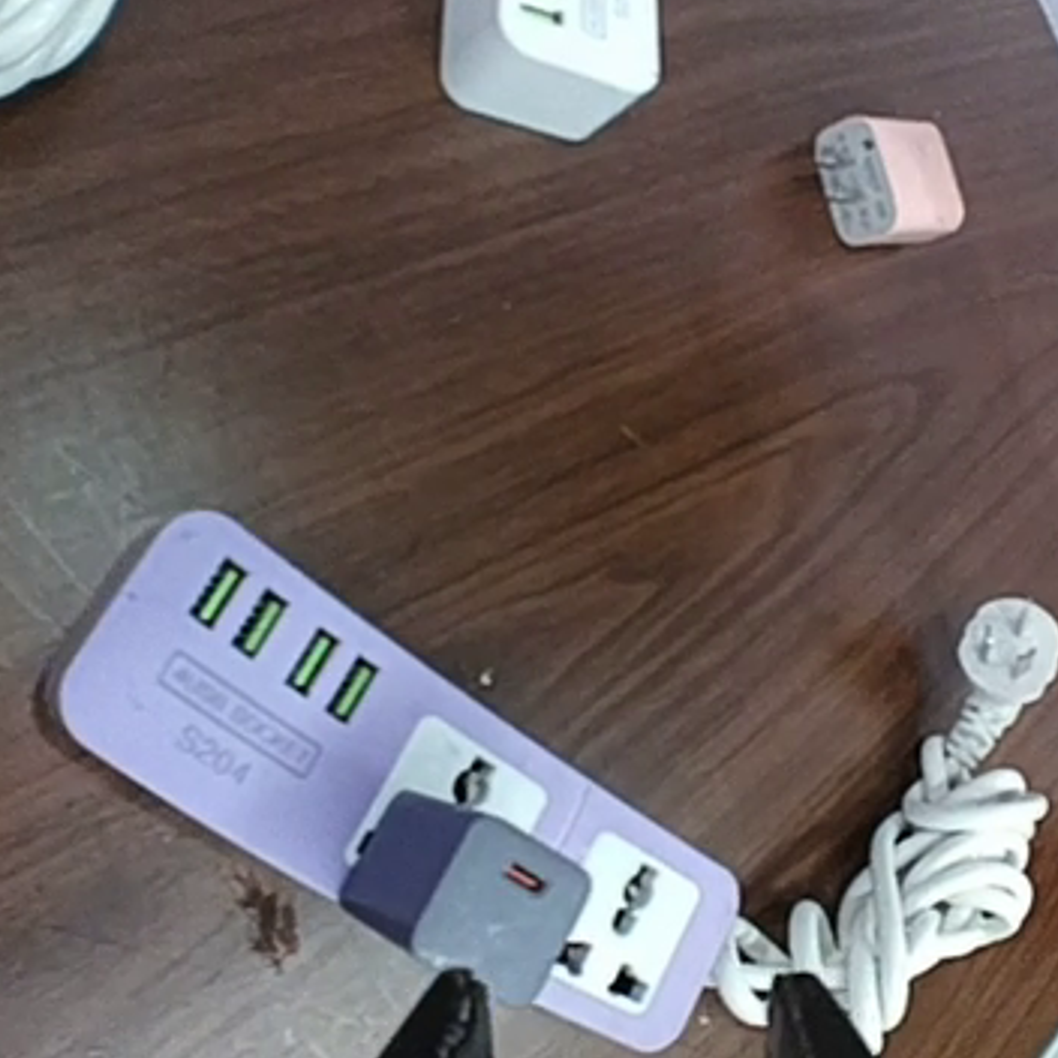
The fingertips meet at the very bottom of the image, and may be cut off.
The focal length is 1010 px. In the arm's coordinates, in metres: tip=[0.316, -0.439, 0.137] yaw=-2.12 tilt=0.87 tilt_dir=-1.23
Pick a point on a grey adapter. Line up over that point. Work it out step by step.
Grey adapter: at (488, 885)
Where the gripper would land: (306, 870)
Gap right in the picture ≈ 0.020 m
Gap up in the picture ≈ 0.002 m
Picture right, in the arm's axes = (cos(yaw), sin(yaw)) = (cos(-2.12), sin(-2.12)) = (-0.522, -0.853)
Picture up, in the arm's axes = (-sin(yaw), cos(yaw)) = (0.853, -0.522)
Move = gap right · picture right + gap up · picture up = 0.020 · (-0.522, -0.853) + 0.002 · (0.853, -0.522) = (-0.009, -0.018) m
New position = tip + move = (0.316, -0.439) + (-0.009, -0.018) = (0.307, -0.457) m
Length of the move = √((-0.009)² + (-0.018)²) = 0.02012 m
Lined up before the move (within 0.02 m)? 0.02012 ≥ 0.02, so no
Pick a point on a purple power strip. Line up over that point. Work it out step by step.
Purple power strip: at (232, 674)
Where the gripper would land: (306, 870)
Gap right in the picture ≈ -0.015 m
Gap up in the picture ≈ 0.036 m
Picture right, in the arm's axes = (cos(yaw), sin(yaw)) = (cos(-2.12), sin(-2.12)) = (-0.522, -0.853)
Picture up, in the arm's axes = (-sin(yaw), cos(yaw)) = (0.853, -0.522)
Move = gap right · picture right + gap up · picture up = -0.015 · (-0.522, -0.853) + 0.036 · (0.853, -0.522) = (0.039, -0.006) m
New position = tip + move = (0.316, -0.439) + (0.039, -0.006) = (0.355, -0.445) m
Length of the move = √(0.039² + (-0.006)²) = 0.039 m
Lined up before the move (within 0.02 m)? 0.039 ≥ 0.02, so no
